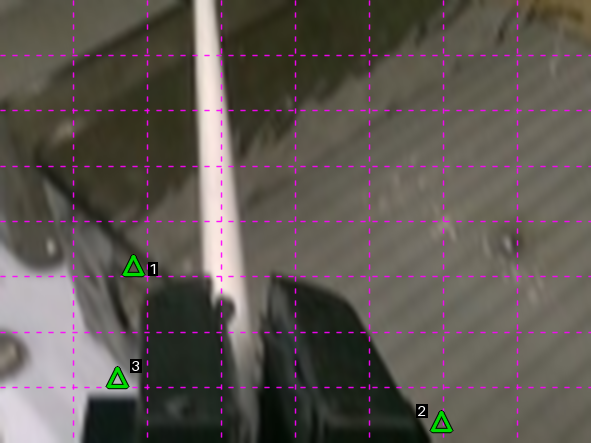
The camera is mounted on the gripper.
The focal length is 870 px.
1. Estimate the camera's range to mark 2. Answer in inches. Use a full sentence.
The depth of mark 2 is 10.3 inches.
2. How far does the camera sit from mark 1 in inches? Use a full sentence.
Mark 1 sits 8.2 inches from the camera.
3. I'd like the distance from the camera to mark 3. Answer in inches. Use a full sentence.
Mark 3 appears at a camera distance of 10.6 inches.
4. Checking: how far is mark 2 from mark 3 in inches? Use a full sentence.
The distance of mark 2 from mark 3 is about 3.9 inches.
